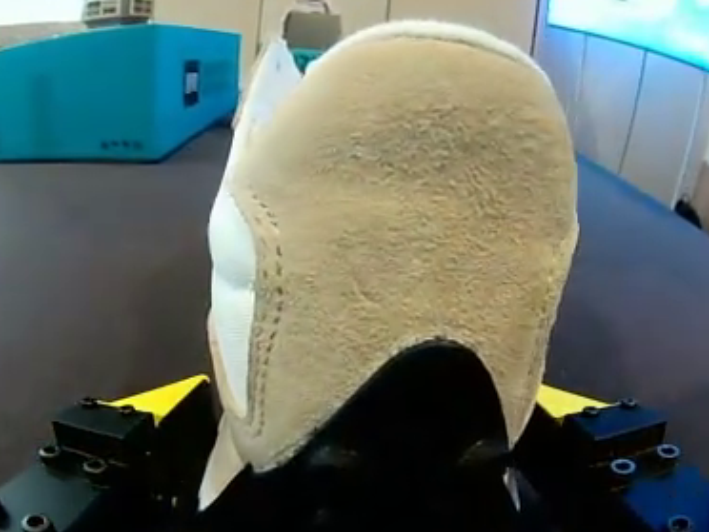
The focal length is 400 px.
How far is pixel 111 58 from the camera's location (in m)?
0.300

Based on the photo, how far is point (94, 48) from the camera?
29.2 cm

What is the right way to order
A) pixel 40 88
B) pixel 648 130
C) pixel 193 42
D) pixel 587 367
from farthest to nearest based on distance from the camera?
pixel 648 130 → pixel 193 42 → pixel 40 88 → pixel 587 367

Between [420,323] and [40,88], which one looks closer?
[420,323]

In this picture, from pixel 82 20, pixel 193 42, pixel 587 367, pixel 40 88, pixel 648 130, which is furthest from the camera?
pixel 82 20

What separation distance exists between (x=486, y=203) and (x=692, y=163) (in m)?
3.197

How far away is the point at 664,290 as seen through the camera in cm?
23.4

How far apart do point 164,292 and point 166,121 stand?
0.262m

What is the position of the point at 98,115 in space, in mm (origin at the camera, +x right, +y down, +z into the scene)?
(-263, -147, 330)

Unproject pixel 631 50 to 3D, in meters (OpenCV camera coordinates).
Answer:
(1.672, -1.253, 1.735)

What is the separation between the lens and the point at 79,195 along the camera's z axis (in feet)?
0.917

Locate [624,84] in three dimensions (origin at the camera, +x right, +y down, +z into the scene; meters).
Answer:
(1.633, -1.057, 1.850)

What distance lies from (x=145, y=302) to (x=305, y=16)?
1.811 metres

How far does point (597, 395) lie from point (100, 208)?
0.337m

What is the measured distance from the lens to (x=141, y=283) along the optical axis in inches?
7.57

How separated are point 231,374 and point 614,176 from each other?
25.77 inches

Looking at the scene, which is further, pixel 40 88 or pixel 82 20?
pixel 82 20

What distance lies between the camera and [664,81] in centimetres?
176.9

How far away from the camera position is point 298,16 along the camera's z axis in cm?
157.4

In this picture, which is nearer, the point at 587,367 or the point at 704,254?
the point at 587,367

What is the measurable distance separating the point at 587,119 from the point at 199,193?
7.948 ft

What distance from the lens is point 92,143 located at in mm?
345

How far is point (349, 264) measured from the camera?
0.175ft
